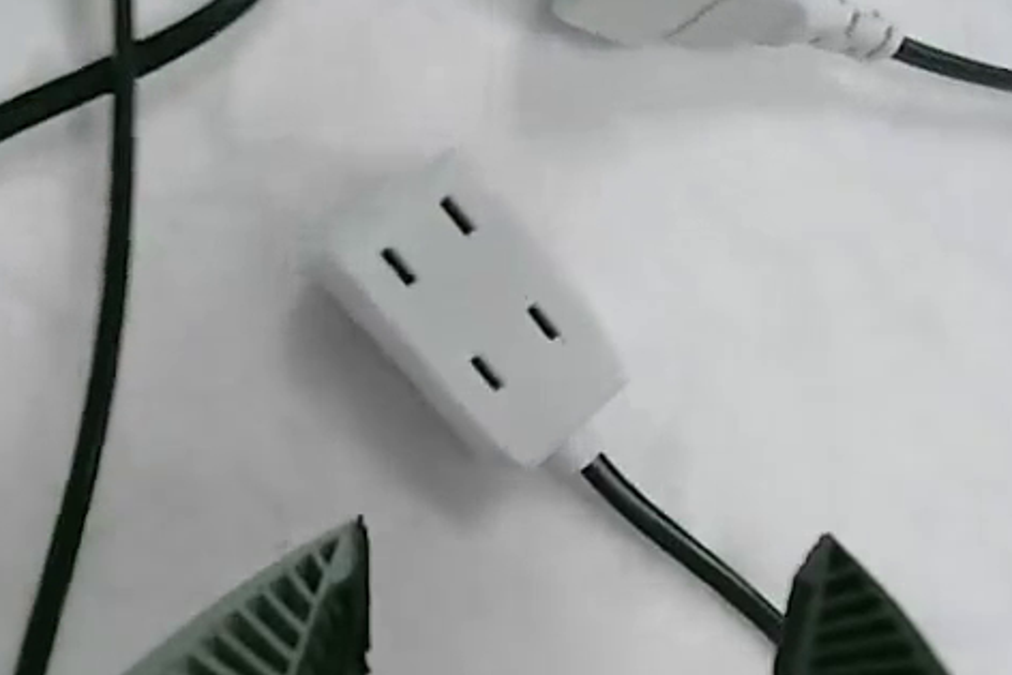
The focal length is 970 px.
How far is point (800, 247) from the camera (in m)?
0.20
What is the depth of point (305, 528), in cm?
18.1
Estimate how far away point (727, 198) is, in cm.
19.5
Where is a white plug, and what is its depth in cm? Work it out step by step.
Location: (432, 264)
Edge pixels: (371, 198), (580, 431)
Size in pixels = sqrt((580 - 371)^2 + (431 - 198)^2) = 313 px
Real size ≈ 5.4 cm
Depth = focal length * real size / size in pixels = 970 * 5.4 / 313 = 16.7 cm
